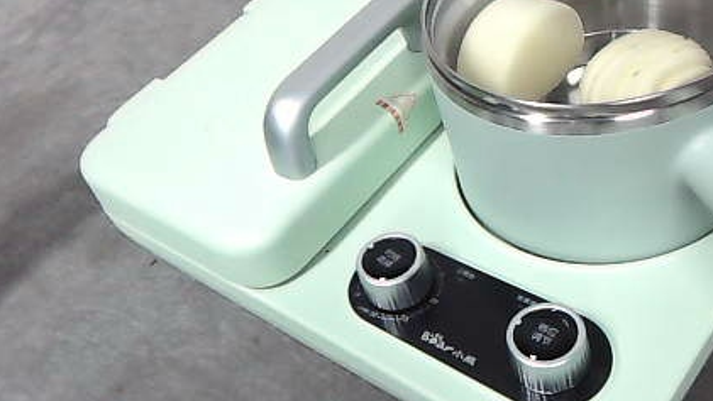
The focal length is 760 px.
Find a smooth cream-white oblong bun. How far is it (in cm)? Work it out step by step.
Pixel: (520, 48)
Edge pixels: (468, 27), (576, 63)
Size in pixels = √((576 - 468)² + (63 - 27)²) = 114 px
Physical size ≈ 5.7 cm
Depth = focal length · physical size / size in pixels = 760 · 5.7 / 114 = 38.0 cm
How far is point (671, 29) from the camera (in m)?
0.357
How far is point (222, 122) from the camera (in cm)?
42.4
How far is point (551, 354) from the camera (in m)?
0.308
